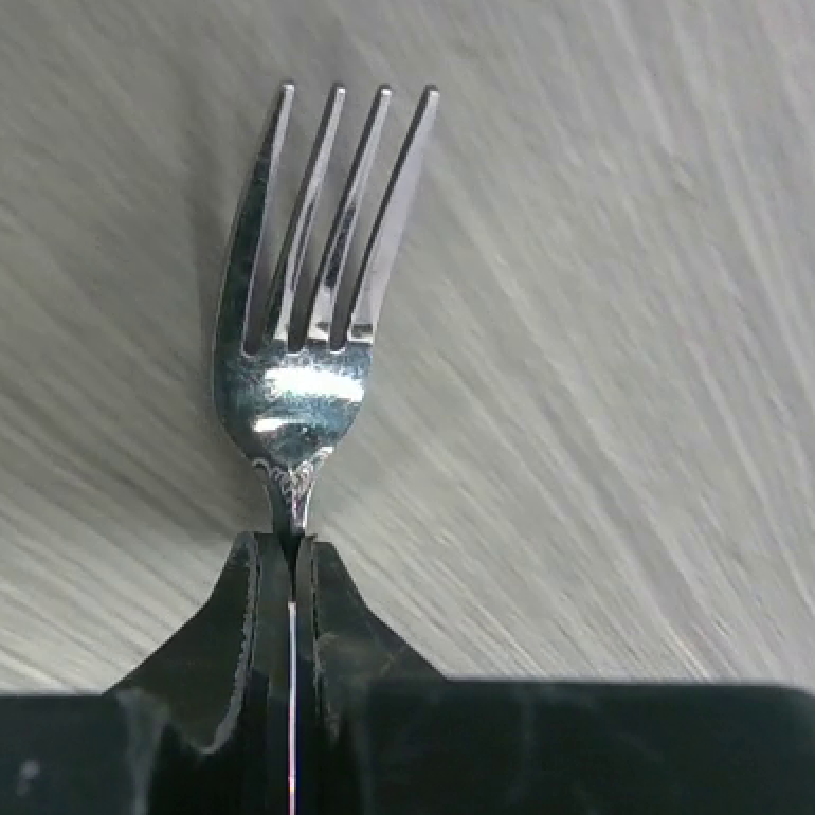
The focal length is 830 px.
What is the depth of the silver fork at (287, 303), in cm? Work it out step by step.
True span ≈ 2.6 cm
Edges: (223, 287), (375, 326)
Span in the image = √((375 - 223)² + (326 - 287)²) = 157 px
Distance from the camera = focal length × true span / span in the image = 830 × 2.6 / 157 = 13.7 cm
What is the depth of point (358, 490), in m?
0.159
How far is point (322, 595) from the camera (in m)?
0.112
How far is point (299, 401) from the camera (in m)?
0.134
